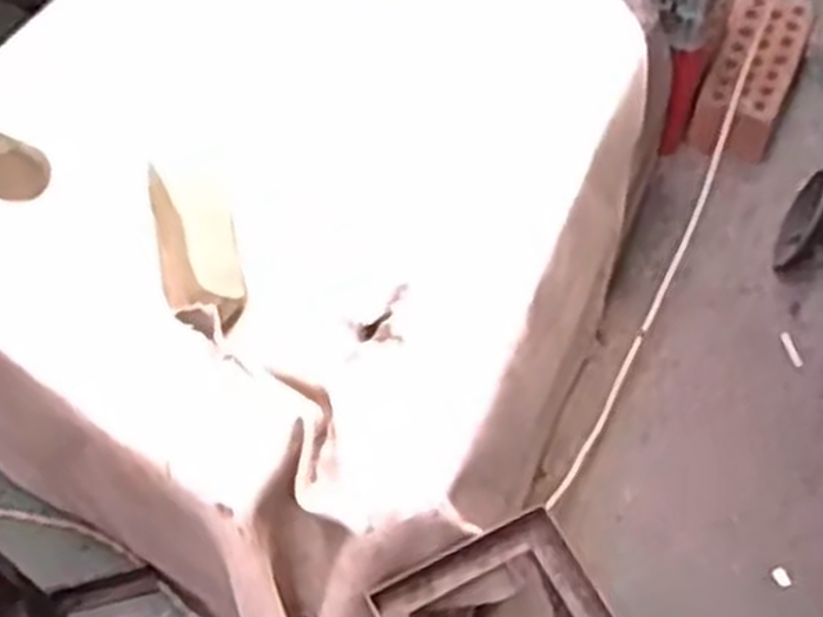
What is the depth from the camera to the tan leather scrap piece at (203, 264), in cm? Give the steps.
Opposite edges: (182, 172), (217, 340)
Physical span parallel to the image plane ≈ 19.3 cm
Span in the image = √((217 - 182)² + (340 - 172)²) = 172 px
Focal length ≈ 1100 px
Depth = focal length · physical span / span in the image = 1100 · 19.3 / 172 = 123.4 cm
